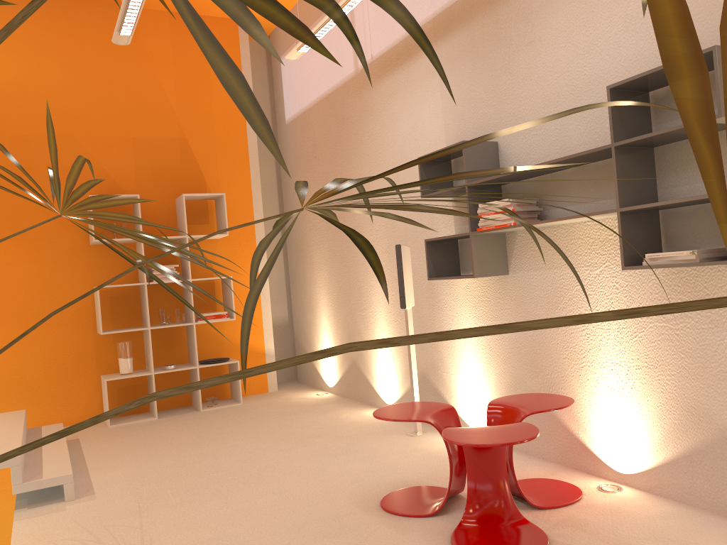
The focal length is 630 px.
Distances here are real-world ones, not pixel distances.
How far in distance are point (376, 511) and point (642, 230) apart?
1.77m

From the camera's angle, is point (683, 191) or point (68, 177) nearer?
point (68, 177)

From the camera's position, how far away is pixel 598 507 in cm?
283

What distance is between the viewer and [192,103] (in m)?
6.22

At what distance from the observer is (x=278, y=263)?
23.3 ft

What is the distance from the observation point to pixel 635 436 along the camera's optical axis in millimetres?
2995

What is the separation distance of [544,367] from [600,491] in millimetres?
721

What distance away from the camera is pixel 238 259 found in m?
6.38

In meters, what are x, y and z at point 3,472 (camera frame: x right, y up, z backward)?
(-3.06, -1.71, -5.36)

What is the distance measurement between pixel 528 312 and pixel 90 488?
2.77m

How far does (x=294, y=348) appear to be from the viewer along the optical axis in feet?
23.4

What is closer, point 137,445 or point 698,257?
point 698,257

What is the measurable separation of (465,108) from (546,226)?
106 centimetres

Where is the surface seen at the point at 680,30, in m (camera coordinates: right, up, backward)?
(0.24, 0.19, -0.48)

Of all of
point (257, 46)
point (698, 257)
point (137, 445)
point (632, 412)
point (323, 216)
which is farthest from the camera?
point (257, 46)

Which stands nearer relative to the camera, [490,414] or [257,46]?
[490,414]

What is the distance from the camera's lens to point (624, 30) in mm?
2883

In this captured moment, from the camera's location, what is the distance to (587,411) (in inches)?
128

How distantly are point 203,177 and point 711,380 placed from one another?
194 inches

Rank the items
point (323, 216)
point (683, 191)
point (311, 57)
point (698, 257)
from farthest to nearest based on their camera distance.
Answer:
point (311, 57) > point (683, 191) > point (698, 257) > point (323, 216)

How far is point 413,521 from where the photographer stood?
2.84 meters

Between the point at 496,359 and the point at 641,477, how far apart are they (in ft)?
3.64

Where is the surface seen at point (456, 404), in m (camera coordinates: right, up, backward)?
(0.63, -0.90, -4.29)
